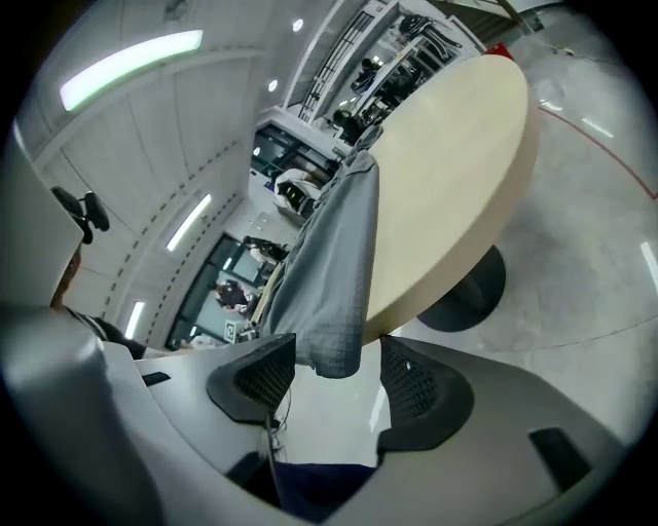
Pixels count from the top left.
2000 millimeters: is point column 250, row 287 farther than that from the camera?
Yes.
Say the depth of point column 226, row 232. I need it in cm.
374.2 centimeters.
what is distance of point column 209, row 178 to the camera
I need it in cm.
209.3 centimeters.
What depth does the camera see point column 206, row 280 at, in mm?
3443 millimeters.
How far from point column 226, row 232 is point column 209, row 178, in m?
1.936 meters.
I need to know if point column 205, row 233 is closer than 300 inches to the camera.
Yes.
